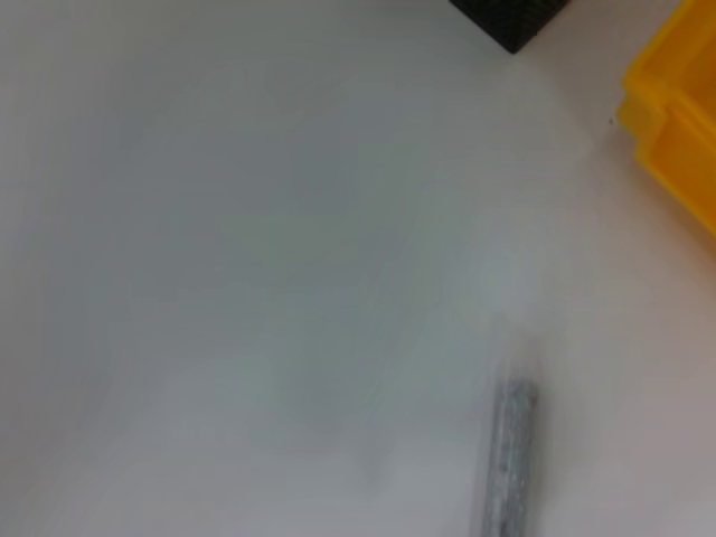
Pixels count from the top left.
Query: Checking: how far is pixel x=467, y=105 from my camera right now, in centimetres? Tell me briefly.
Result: Roughly 25.6 cm.
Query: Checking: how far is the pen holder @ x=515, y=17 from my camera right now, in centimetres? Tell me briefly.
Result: Roughly 23.4 cm.
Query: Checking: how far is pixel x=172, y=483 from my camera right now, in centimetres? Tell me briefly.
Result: Roughly 24.5 cm.
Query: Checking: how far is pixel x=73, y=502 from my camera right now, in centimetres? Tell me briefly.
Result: Roughly 24.9 cm.
